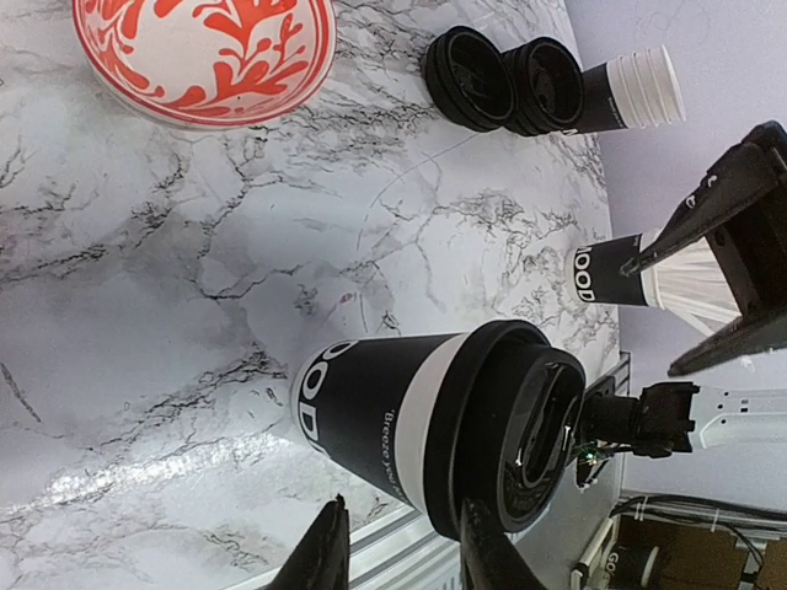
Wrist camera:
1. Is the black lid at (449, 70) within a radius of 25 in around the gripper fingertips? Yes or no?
Yes.
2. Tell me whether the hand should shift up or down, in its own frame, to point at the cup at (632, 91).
up
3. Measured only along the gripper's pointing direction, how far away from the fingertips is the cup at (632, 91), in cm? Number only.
34.4
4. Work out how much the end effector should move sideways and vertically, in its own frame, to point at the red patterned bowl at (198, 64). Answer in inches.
left 3.8 and up 4.9
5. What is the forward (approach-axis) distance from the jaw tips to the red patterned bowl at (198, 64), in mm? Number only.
129
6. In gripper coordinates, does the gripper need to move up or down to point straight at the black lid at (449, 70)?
up
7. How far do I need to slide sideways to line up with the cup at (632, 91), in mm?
right 237
